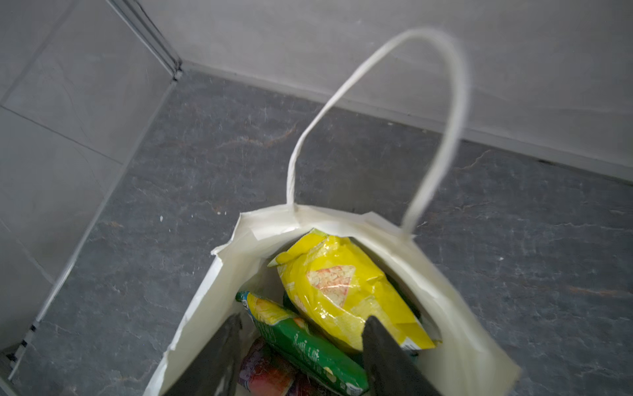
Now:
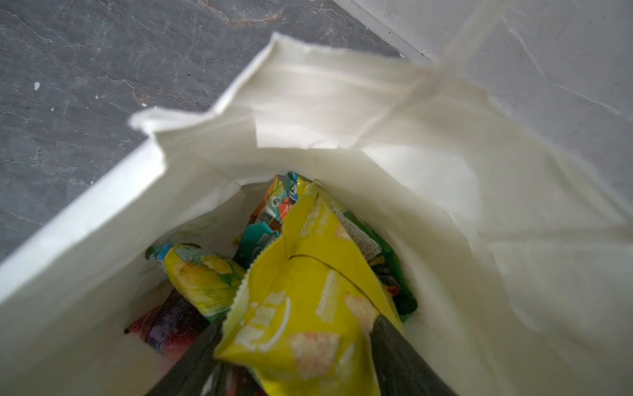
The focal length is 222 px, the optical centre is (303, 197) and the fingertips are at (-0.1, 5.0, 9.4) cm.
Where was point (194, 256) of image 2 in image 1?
[261, 296]
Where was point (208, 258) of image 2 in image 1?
[269, 298]
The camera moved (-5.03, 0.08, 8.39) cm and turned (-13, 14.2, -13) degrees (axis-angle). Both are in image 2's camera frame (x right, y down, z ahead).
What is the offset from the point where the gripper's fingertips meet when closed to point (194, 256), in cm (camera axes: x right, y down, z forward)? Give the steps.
Same point in image 1: (261, 296)
Lens distortion: small, but non-square pixels can throw off triangulation
Depth ≈ 13.8 cm
Right of the camera ≈ -6.8 cm
Down from the camera ≈ 3.4 cm
Offset = (right, down, depth) − fingertips = (-6.8, 3.4, 13.8) − (-0.1, 5.0, 9.4) = (-6.7, -1.6, 4.4) cm
Would the fingertips close on that exact spot? no
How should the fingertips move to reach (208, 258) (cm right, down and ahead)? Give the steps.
Same point in image 1: (269, 298)
Lens distortion: small, but non-square pixels can throw off triangulation
Depth ≈ 14.3 cm
Right of the camera ≈ -6.1 cm
Down from the camera ≈ 3.7 cm
Offset = (right, down, depth) − fingertips = (-6.1, 3.7, 14.3) − (-0.1, 5.0, 9.4) = (-6.0, -1.3, 4.9) cm
Would the fingertips close on that exact spot? no
